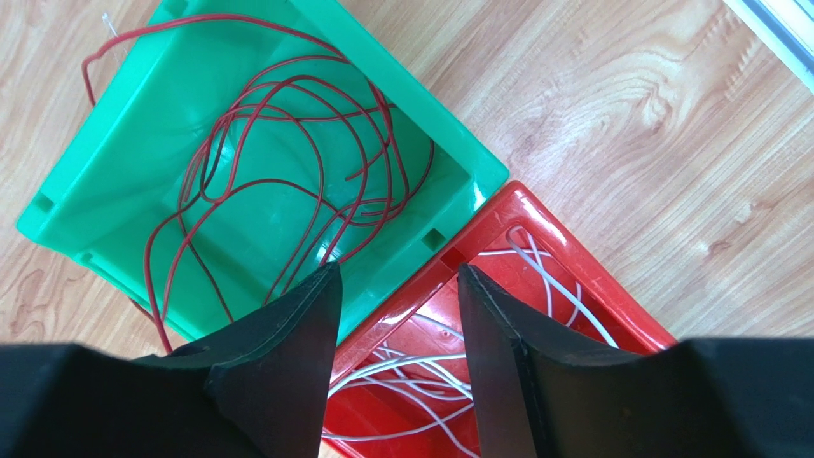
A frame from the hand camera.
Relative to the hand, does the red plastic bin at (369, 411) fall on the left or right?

Left.

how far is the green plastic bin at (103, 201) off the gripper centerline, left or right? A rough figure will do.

13 cm to the left.

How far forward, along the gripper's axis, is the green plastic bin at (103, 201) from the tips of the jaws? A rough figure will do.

4 cm.

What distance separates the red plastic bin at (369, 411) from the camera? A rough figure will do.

25 cm.

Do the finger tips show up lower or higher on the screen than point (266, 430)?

Higher.

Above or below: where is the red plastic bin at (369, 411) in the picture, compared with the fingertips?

Below.

